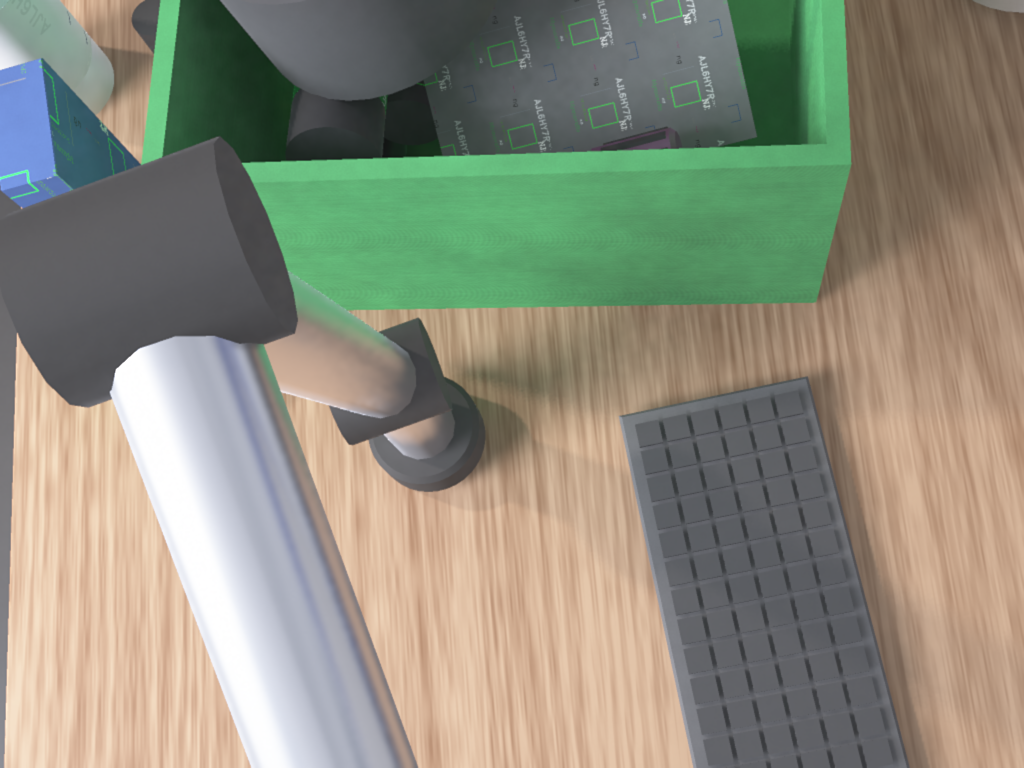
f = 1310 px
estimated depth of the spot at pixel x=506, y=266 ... 0.86 m
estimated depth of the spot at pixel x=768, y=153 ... 0.71 m
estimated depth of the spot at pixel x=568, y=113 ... 0.86 m
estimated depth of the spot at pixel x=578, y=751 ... 0.85 m
